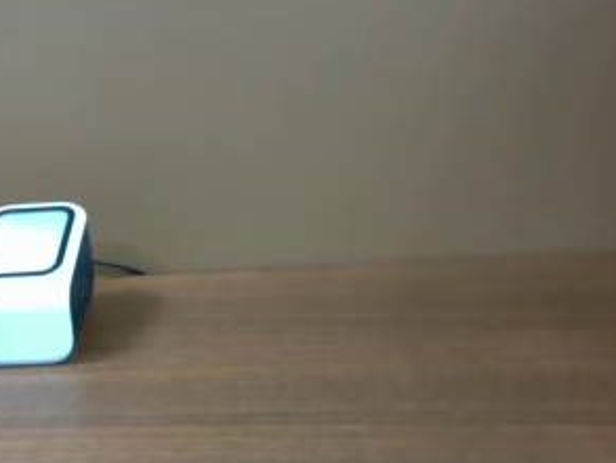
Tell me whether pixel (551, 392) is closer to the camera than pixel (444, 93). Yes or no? yes
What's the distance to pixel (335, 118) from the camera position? 23.5 inches
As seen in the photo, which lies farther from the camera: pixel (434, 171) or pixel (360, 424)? pixel (434, 171)
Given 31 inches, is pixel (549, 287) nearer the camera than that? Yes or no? yes
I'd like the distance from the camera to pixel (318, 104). 23.3 inches
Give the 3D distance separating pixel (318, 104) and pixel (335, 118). 0.8 inches
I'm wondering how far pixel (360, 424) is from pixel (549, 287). 10.0 inches
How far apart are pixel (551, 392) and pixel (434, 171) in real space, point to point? 9.3 inches
